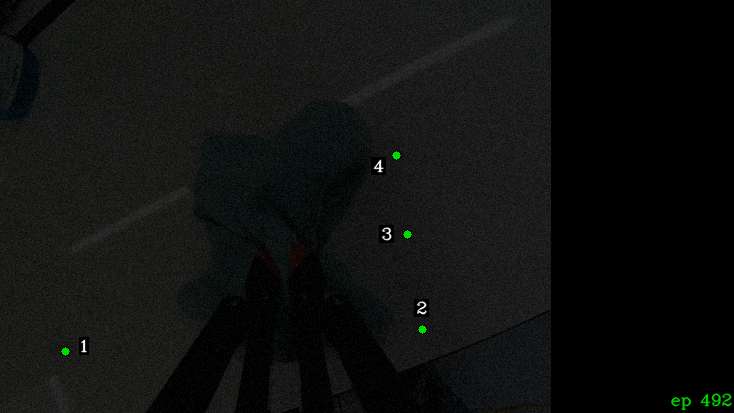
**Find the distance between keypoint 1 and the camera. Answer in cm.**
26.3 cm

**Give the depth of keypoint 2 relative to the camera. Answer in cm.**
18.9 cm

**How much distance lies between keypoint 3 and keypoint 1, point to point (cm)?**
44.9 cm

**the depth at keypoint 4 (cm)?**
19.5 cm

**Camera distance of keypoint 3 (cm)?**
19.2 cm

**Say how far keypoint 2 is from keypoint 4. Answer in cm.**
16.5 cm

